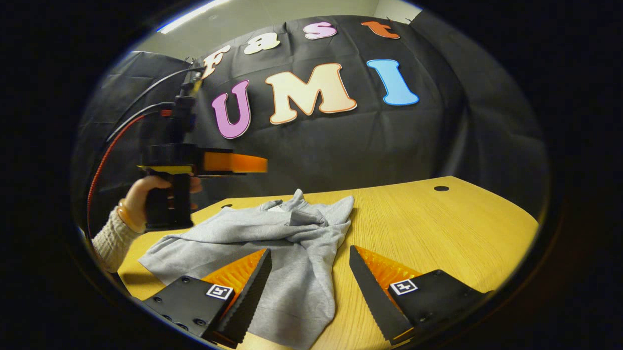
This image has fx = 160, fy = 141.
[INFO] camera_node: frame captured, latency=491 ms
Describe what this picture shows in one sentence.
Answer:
A fisheye view shows a grey garment lying on a wooden table between gripper jaws, with a hand holding another gripper on the left and colorful letters on a black backdrop.
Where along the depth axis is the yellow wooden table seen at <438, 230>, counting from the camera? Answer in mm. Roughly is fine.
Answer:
214 millimetres
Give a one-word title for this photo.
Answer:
Grippers
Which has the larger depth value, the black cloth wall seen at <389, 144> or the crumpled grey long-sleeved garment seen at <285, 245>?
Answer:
the black cloth wall
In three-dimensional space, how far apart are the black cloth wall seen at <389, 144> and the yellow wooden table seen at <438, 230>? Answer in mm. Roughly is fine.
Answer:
433 millimetres
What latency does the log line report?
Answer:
491 ms
